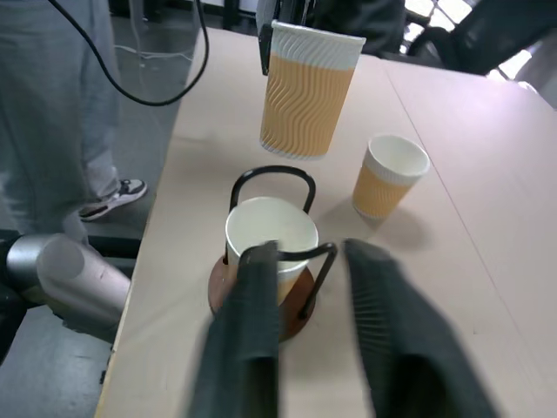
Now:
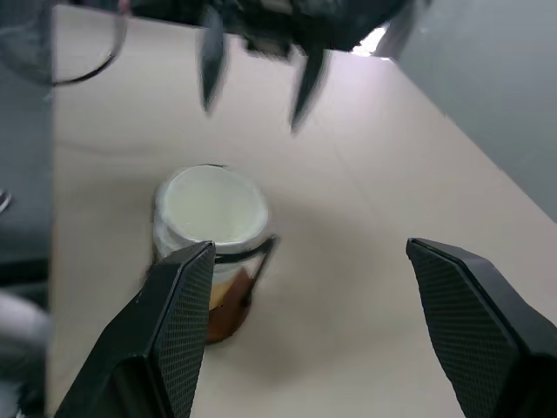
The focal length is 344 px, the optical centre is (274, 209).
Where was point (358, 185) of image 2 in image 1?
[457, 213]
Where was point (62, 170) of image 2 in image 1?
[171, 156]
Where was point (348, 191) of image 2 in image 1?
[443, 217]
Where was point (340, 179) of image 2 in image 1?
[436, 204]
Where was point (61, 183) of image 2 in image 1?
[168, 166]
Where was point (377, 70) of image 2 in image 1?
[512, 97]
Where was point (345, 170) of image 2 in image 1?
[444, 195]
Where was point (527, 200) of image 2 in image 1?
out of view
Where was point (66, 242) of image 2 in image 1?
[159, 214]
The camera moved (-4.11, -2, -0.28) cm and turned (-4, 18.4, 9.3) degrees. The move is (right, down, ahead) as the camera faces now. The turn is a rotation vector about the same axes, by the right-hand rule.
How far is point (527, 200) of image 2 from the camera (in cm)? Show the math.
Same point in image 1: out of view, so can't triangulate
Estimated depth ~ 69.1 cm
